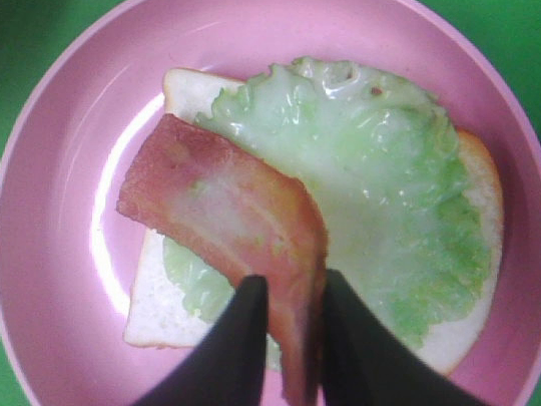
Operator: Please report the distance between the fingertips and the plate @ (63, 253). I need it in inches. Digits only.
Robot: 4.9
